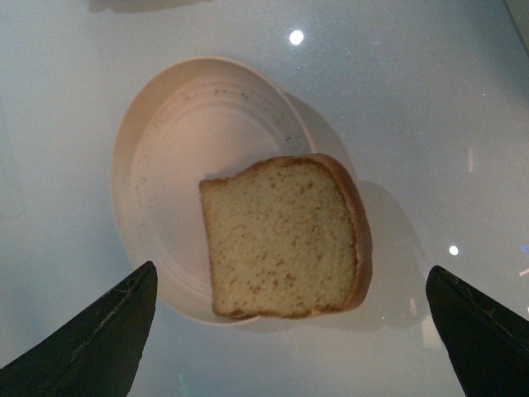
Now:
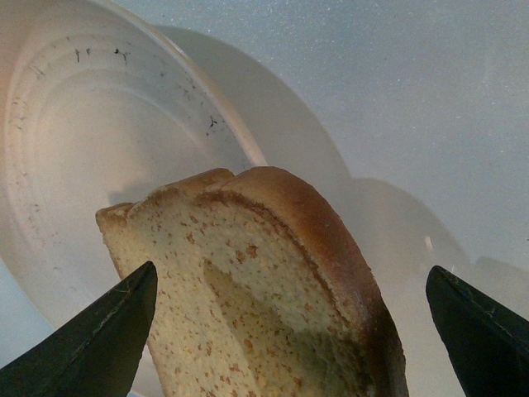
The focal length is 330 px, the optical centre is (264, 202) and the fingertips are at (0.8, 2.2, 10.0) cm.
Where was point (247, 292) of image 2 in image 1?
[301, 210]
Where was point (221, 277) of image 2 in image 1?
[286, 205]
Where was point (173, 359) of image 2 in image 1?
[232, 273]
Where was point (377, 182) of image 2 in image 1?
[371, 183]
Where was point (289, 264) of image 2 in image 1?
[328, 189]
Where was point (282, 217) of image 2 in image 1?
[328, 167]
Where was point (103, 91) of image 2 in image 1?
[224, 113]
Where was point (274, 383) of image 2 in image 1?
[304, 262]
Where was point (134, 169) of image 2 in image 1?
[229, 159]
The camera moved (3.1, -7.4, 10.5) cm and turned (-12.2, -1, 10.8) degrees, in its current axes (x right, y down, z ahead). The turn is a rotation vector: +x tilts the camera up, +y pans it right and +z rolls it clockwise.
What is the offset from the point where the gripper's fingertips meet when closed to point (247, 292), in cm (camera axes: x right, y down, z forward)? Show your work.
Match in image 1: (301, 210)
Lens distortion: small
Corrected for the turn = (301, 210) rotated by (12.2, 1, -10.8) degrees = (302, 131)
Disparity in y = 131 - 292 = -161 px
Pixels from centre = 131 - 202 = -71 px
Depth = (focal length * move down - pixels from centre * move ahead) / disparity = (330 * (-7.4) - (-71) * 10.5) / (-161) = (-2442 - (-745.5)) / (-161) = -1696.5 / (-161) = 10.5 cm
Right of the camera = (x - centre x) * depth / focal length = (247 - 264) * 10.5 / 330 = -0.5 cm
Down from the camera = (y - centre y) * depth / focal length = (292 - 202) * 10.5 / 330 = 2.9 cm
Offset = (right, down, depth) - fingertips = (-0.5, 2.9, 10.5) - (0.8, 2.2, 10.0) = (-1.3, 0.7, 0.5) cm
Would closing now pinch that exact spot? yes
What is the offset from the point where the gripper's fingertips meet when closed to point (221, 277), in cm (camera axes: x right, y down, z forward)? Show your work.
Match in image 1: (286, 205)
Lens distortion: small
Corrected for the turn = (286, 205) rotated by (12.2, 1, -10.8) degrees = (286, 129)
Disparity in y = 129 - 277 = -148 px
Pixels from centre = 129 - 202 = -73 px
Depth = (focal length * move down - pixels from centre * move ahead) / disparity = (330 * (-7.4) - (-73) * 10.5) / (-148) = (-2442 - (-766.5)) / (-148) = -1675.5 / (-148) = 11.3 cm
Right of the camera = (x - centre x) * depth / focal length = (221 - 264) * 11.3 / 330 = -1.5 cm
Down from the camera = (y - centre y) * depth / focal length = (277 - 202) * 11.3 / 330 = 2.6 cm
Offset = (right, down, depth) - fingertips = (-1.5, 2.6, 11.3) - (0.8, 2.2, 10.0) = (-2.3, 0.4, 1.3) cm
Would closing now pinch that exact spot? maybe
